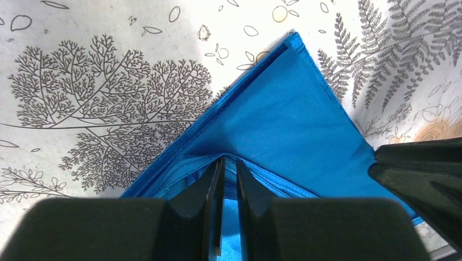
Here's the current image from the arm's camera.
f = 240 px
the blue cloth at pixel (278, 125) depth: 15.0 centimetres
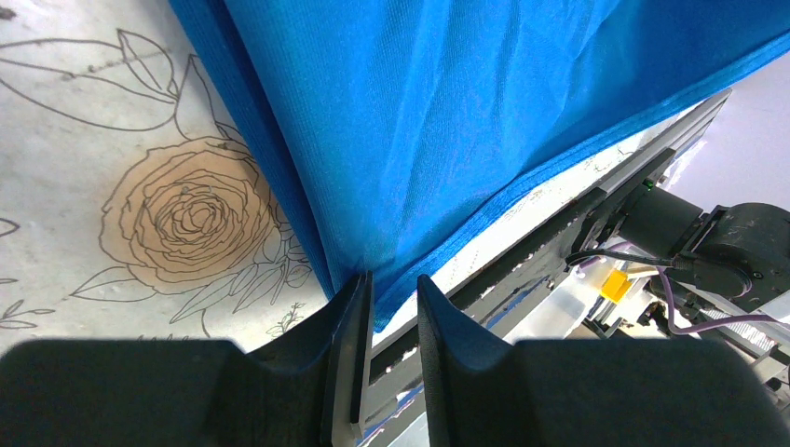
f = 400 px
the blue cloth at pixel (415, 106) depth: 11.7 centimetres
